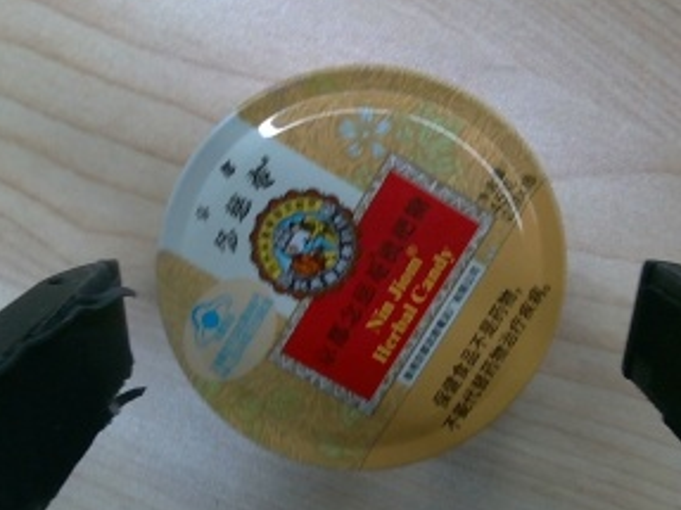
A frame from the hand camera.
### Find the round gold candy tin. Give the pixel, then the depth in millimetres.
column 361, row 266, 87 mm

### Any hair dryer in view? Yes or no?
no

